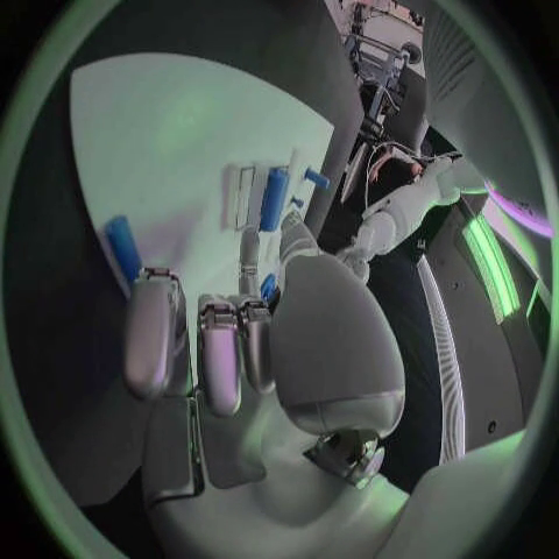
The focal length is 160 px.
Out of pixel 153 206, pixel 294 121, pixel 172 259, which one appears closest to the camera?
pixel 153 206

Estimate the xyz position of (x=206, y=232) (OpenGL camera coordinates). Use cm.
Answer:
(-6.6, 3.6, -13.9)

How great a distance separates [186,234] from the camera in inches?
4.71

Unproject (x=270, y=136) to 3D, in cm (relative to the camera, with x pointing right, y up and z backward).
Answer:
(-0.6, 12.4, -14.3)

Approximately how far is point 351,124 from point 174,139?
1.707 feet

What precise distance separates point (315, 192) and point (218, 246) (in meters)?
0.311

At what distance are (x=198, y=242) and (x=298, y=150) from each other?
0.179 m

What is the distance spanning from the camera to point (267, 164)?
0.141m

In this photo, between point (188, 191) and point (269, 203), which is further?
point (269, 203)

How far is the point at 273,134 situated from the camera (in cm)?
14.4

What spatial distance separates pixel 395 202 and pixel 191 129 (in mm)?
457

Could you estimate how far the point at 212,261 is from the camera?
0.167 m

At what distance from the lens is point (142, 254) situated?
8.8 cm

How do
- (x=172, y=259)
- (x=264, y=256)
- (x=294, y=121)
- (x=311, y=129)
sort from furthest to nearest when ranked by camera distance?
(x=264, y=256) → (x=311, y=129) → (x=294, y=121) → (x=172, y=259)

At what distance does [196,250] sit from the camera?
13.8cm

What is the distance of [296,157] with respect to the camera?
20.5 cm

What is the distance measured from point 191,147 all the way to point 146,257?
7.2 centimetres

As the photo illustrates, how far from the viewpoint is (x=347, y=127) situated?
348 millimetres

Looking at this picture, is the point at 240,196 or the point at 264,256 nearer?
the point at 240,196

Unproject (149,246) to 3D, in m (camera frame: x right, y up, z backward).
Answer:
(-0.092, 0.019, -0.092)

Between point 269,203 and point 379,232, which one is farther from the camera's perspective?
point 379,232

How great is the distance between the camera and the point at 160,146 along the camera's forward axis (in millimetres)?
66

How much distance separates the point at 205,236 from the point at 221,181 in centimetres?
4.6
